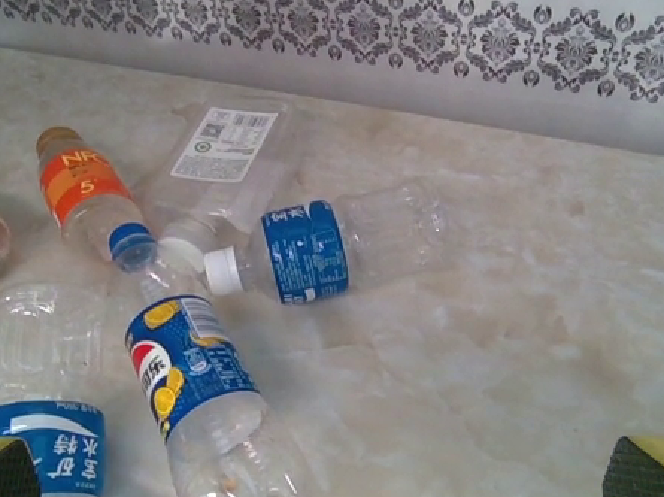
> In a horizontally flipped copy of this photo, which side would the blue-labelled bottle near (240,473) be on compared with the orange-label bottle near (78,175), left or right?
Left
> If a detector's box for the orange-label bottle near (78,175) landed squarely on the blue-labelled bottle near (240,473), is the box displaced to the left or right of where it belongs?
Right
> With y measured upward from the image's bottom edge, which of the white cap near (224,282) or the orange-label bottle near (78,175) comes first when sorting by y ascending?
The white cap
> Is the white cap near (224,282) inside a full-height crop that spans from the image's right edge to the gripper?
No
> Would it be correct to say the blue-labelled bottle near (240,473) sits farther from the lens than the orange-label bottle near (78,175)?
No
> If a flash went off at the camera, which object would its light reach first, the blue-labelled bottle near (240,473) or the orange-label bottle near (78,175)?
The blue-labelled bottle
